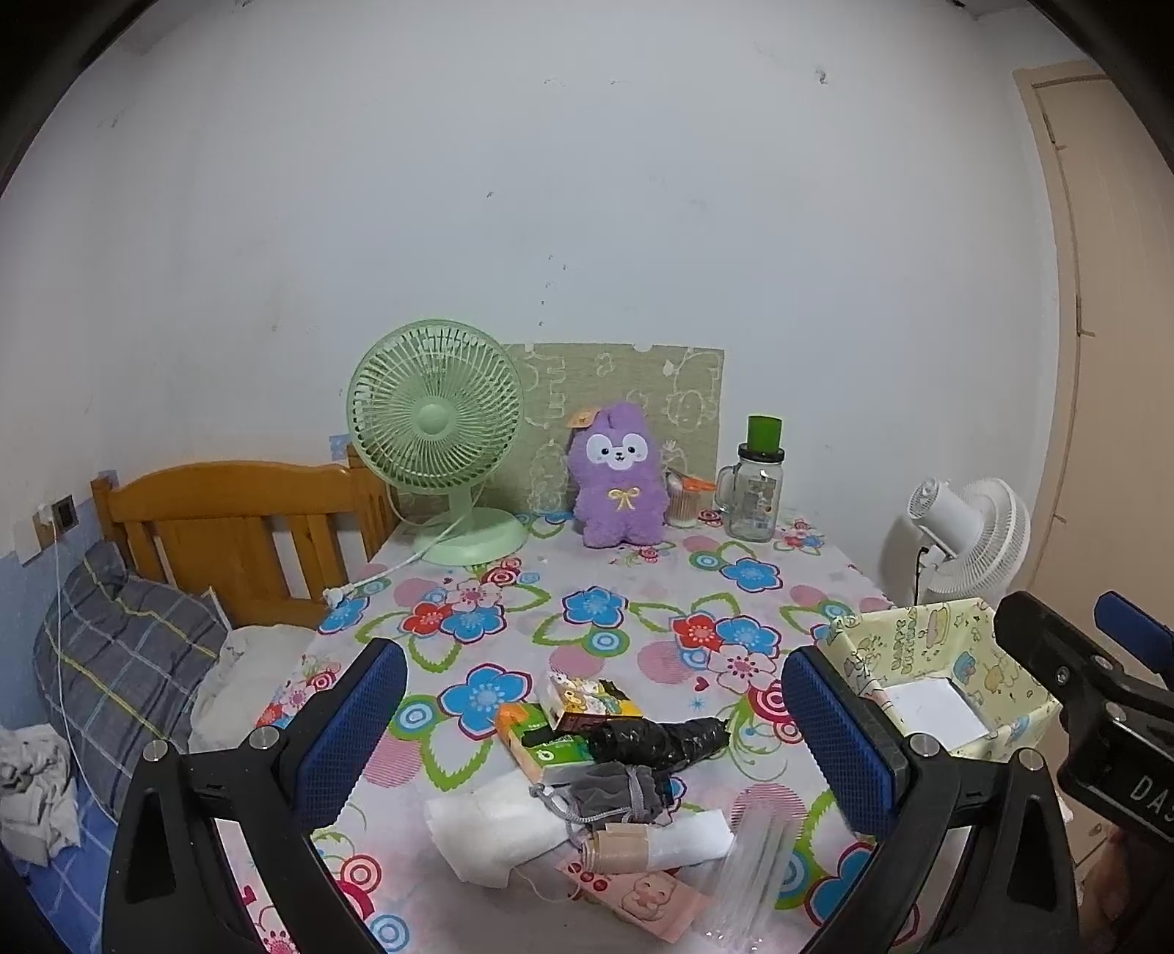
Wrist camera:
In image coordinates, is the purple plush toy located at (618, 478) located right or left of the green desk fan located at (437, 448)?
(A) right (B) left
(A) right
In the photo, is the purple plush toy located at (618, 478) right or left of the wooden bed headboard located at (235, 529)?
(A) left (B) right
(B) right
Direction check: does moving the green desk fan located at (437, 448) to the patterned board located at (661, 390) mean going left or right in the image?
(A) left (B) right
(B) right
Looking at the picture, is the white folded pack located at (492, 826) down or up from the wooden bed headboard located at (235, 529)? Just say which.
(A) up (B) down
(B) down
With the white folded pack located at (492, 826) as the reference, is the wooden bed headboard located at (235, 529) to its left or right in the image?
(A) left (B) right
(A) left
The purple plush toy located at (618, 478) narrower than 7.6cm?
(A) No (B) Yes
(A) No
